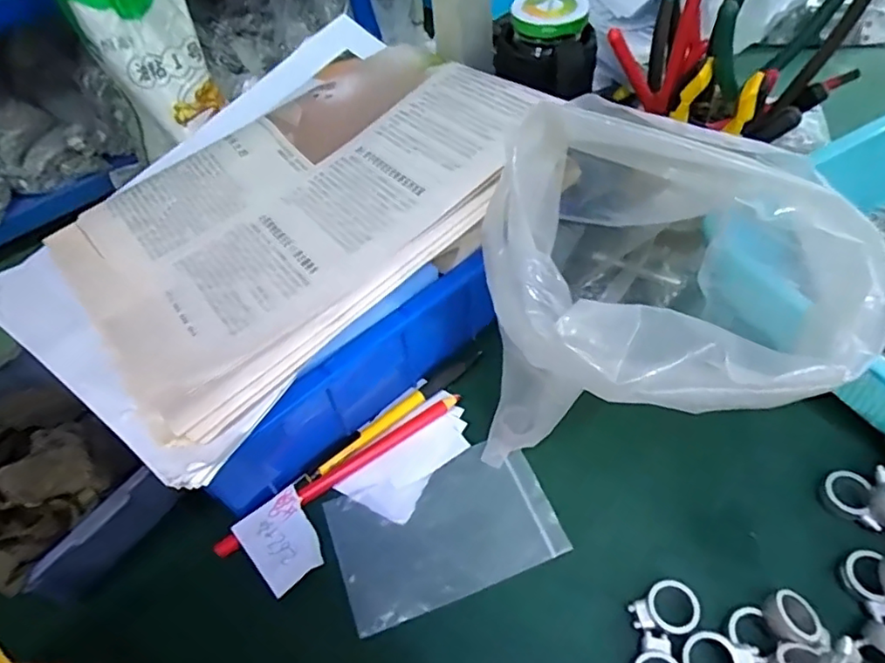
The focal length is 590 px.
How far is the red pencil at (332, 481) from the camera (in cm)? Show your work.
Edge pixels: (215, 553), (459, 396)
Physical size across the view ≈ 18.1 cm
Apparent size = √((459 − 215)² + (553 − 396)²) = 290 px
Distance = focal length × physical size / apparent size = 590 × 18.1 / 290 = 36.8 cm
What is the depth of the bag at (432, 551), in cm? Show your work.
Edge pixels: (340, 572), (542, 488)
Physical size across the view ≈ 12.7 cm
Apparent size = √((542 − 340)² + (572 − 488)²) = 219 px
Distance = focal length × physical size / apparent size = 590 × 12.7 / 219 = 34.2 cm
